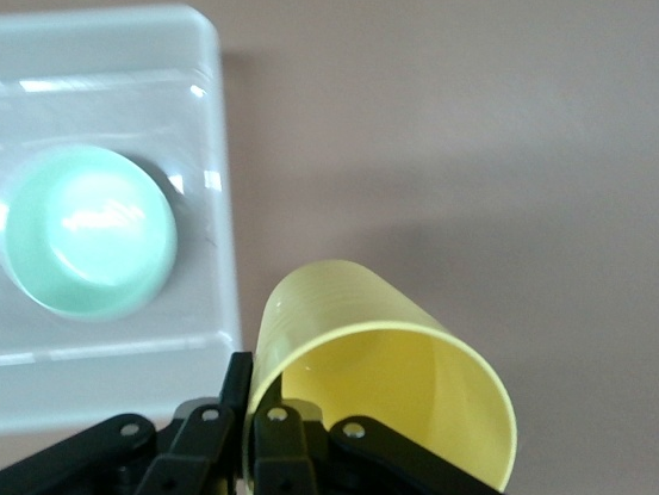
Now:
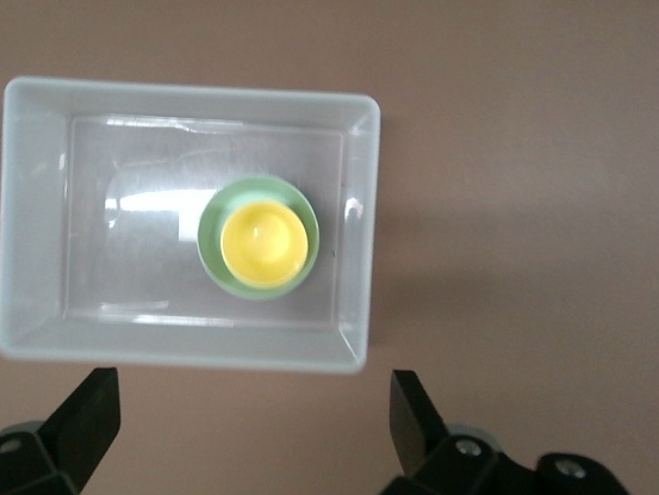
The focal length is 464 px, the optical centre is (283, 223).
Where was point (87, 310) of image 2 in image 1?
out of view
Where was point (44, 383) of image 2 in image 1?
out of view
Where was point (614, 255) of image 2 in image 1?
[576, 197]
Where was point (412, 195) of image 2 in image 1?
[307, 149]
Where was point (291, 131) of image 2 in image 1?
[129, 82]
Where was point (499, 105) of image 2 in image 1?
[409, 14]
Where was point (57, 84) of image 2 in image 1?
out of view
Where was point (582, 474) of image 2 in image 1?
on the gripper
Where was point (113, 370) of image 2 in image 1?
on the gripper
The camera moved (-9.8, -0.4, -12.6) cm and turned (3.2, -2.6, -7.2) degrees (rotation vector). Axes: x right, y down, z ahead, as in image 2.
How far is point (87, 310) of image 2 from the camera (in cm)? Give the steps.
Same point in image 1: out of view, so can't triangulate
Estimated depth ≈ 49.2 cm
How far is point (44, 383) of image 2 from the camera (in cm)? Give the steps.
Same point in image 1: out of view, so can't triangulate
Estimated depth ≈ 49.3 cm
